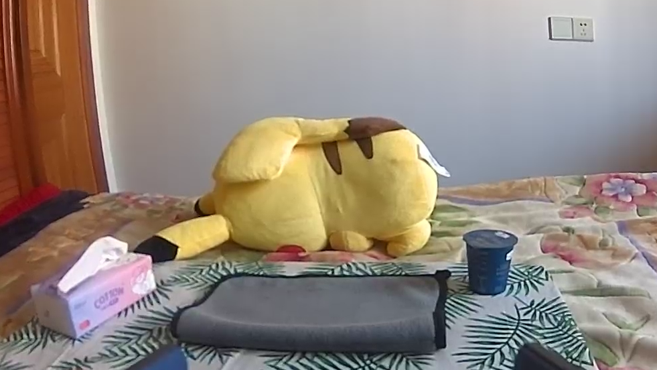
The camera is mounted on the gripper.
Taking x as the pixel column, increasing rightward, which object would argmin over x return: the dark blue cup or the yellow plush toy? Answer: the yellow plush toy
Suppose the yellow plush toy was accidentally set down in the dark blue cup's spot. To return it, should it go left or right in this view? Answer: left
